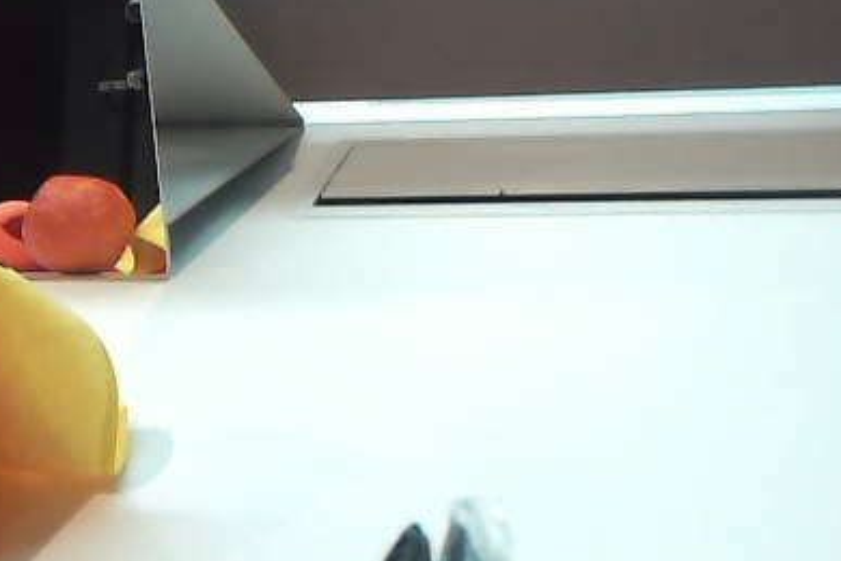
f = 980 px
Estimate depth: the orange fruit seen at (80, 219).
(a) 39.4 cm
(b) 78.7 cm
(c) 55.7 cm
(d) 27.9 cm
c
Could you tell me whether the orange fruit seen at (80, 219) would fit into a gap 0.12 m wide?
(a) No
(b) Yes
b
